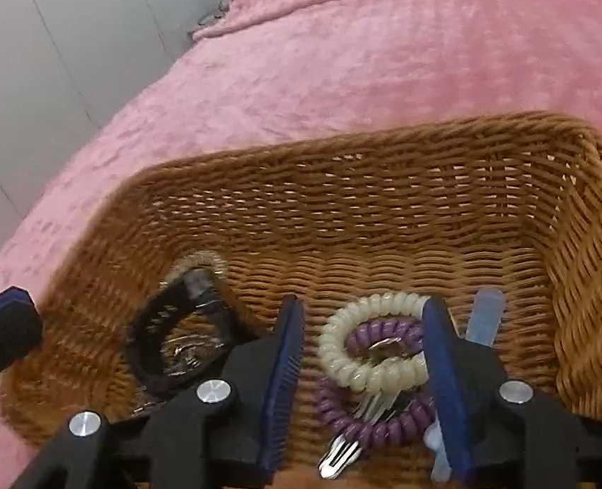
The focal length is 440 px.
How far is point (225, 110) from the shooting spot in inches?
18.75

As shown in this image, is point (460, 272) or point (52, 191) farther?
point (52, 191)

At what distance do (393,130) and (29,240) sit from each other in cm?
43.2

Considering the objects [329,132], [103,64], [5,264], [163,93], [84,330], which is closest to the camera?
[84,330]

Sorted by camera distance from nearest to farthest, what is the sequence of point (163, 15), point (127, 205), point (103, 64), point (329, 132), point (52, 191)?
1. point (127, 205)
2. point (329, 132)
3. point (52, 191)
4. point (103, 64)
5. point (163, 15)

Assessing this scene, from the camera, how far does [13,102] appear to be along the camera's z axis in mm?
1012

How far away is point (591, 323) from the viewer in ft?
0.426

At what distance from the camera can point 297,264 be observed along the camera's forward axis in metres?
0.242

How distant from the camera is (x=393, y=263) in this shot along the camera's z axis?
0.218 metres

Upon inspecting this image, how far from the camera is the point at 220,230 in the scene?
26.9 cm

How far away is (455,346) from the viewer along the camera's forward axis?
9.4 centimetres

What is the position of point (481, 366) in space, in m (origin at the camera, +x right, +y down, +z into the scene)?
(0.038, 0.027, 0.086)

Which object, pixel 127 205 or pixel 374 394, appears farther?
pixel 127 205

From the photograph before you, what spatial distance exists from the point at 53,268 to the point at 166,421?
36.1 cm

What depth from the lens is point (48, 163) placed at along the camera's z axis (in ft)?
3.764

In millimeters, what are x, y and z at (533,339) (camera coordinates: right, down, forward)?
(95, 42, 160)

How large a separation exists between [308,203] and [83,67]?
4.410 ft

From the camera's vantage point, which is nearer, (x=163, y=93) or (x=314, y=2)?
(x=163, y=93)

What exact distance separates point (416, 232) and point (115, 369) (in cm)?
19.0

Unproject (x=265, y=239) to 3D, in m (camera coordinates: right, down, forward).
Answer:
(-0.021, -0.003, 0.259)

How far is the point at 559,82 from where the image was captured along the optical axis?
29.7cm

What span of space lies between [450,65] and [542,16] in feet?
0.569

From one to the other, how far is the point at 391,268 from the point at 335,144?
6.9 centimetres
